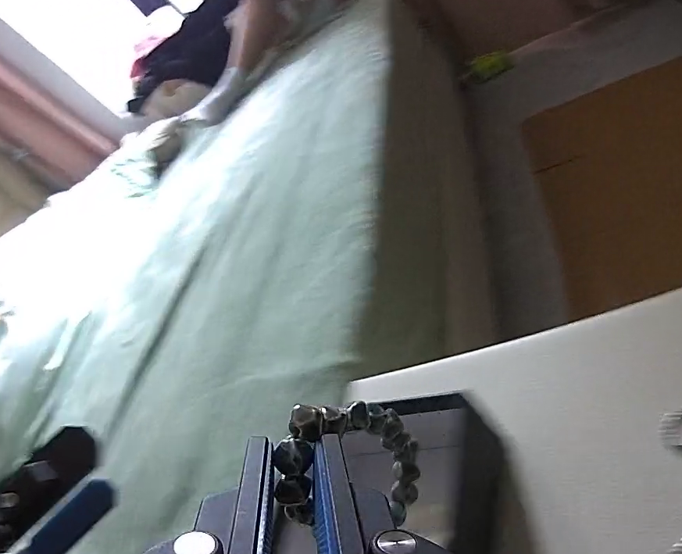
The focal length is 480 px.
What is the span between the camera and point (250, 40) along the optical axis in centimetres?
136.9

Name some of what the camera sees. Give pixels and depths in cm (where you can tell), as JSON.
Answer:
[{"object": "box", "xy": [461, 456], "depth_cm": 18.8}, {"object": "dark beaded bracelet", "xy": [359, 425]}]

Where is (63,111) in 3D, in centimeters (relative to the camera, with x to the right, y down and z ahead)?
(-118.2, -76.4, 177.7)

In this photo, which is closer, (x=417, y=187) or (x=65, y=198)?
(x=417, y=187)

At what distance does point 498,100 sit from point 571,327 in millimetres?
1257

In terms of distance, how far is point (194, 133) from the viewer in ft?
5.29

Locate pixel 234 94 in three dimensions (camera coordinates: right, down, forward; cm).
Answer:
(-30.4, -55.4, 135.1)

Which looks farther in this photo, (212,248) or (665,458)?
(212,248)

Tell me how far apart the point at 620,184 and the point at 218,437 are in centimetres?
87.6

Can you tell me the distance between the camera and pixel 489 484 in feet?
0.67

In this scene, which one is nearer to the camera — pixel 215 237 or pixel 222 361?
pixel 222 361

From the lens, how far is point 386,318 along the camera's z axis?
0.43 metres

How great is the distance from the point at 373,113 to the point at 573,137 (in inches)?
24.26

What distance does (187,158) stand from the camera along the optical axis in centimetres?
136.2

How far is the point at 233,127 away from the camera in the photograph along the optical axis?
3.911 ft

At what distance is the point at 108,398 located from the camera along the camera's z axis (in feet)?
2.04

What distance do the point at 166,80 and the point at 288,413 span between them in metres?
1.76

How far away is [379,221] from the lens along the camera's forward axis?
1.647 feet
